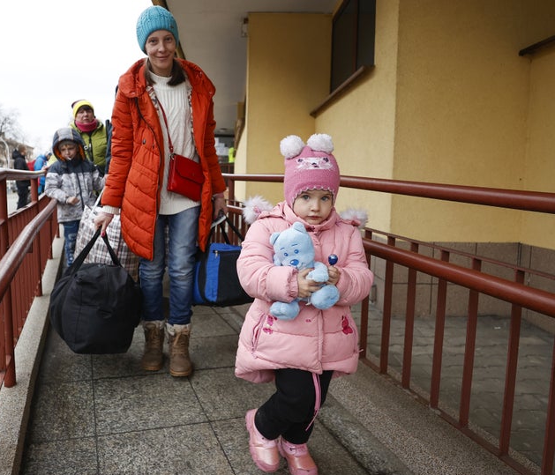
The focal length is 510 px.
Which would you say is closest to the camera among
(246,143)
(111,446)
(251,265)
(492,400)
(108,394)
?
(251,265)

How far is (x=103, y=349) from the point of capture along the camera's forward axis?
246 cm

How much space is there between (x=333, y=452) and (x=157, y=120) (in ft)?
5.66

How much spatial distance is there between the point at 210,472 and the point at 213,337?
1459 mm

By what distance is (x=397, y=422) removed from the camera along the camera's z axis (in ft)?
7.29

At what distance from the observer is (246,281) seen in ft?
5.72

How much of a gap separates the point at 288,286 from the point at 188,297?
1.23 m

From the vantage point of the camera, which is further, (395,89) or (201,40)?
(201,40)

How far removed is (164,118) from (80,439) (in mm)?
1525

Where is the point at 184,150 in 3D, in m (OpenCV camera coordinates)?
(-0.48, -0.46, 2.63)

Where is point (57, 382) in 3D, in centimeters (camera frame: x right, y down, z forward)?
(-113, 75, 261)

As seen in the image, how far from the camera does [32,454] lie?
1.99 meters

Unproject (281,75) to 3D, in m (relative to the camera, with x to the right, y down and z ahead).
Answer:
(0.06, -2.65, 8.26)

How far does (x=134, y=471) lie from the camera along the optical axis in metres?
1.94

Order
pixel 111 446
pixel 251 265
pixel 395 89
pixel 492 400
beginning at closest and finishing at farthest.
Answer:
pixel 251 265 → pixel 111 446 → pixel 492 400 → pixel 395 89

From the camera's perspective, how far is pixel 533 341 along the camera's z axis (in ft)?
15.0

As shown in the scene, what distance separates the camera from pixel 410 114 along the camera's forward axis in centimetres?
473

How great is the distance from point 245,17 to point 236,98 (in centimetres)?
855

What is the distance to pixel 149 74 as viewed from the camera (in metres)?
2.51

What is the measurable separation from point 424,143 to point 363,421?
3181 mm

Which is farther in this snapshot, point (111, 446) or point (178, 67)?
point (178, 67)

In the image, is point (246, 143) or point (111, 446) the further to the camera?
point (246, 143)

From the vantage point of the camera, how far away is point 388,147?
192 inches
